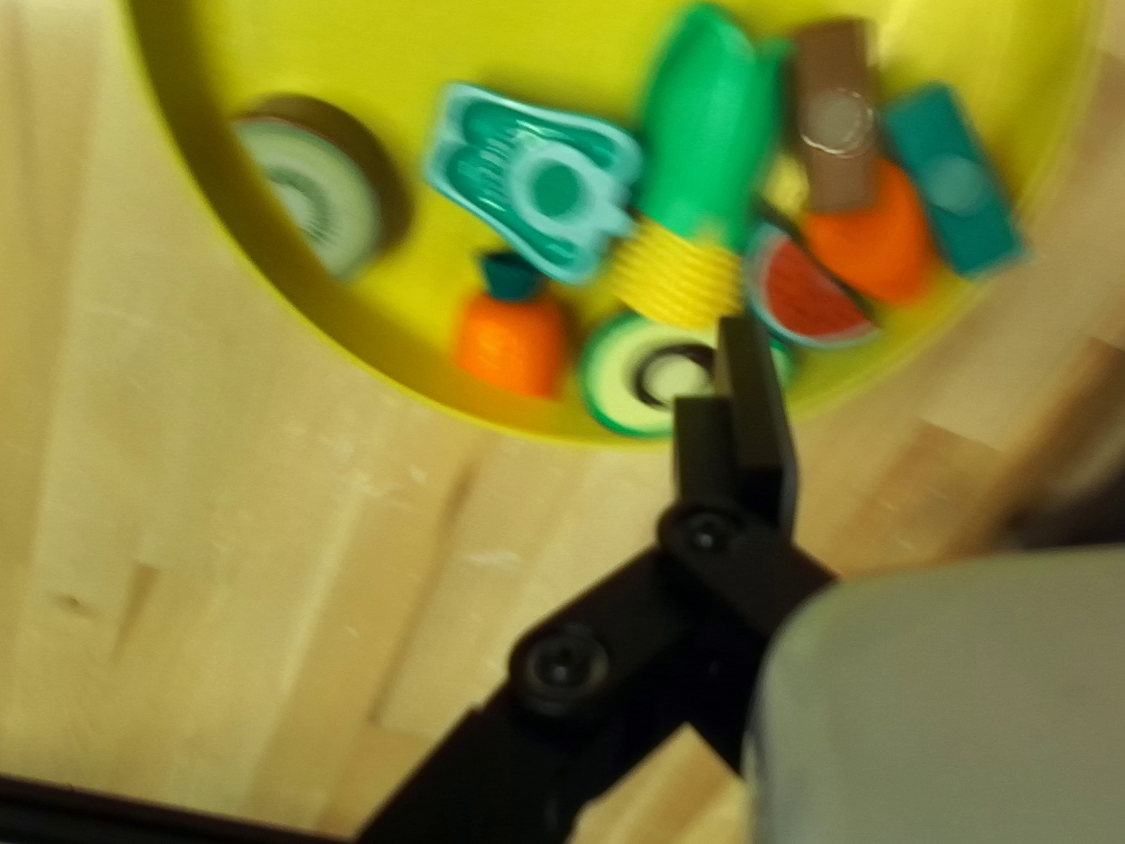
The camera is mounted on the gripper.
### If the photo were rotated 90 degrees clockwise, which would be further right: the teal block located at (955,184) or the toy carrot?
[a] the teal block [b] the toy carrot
a

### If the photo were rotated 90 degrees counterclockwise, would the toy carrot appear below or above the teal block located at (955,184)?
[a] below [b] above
a

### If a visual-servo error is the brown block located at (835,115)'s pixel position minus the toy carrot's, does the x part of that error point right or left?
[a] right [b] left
a

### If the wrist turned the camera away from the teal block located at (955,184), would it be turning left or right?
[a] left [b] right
a

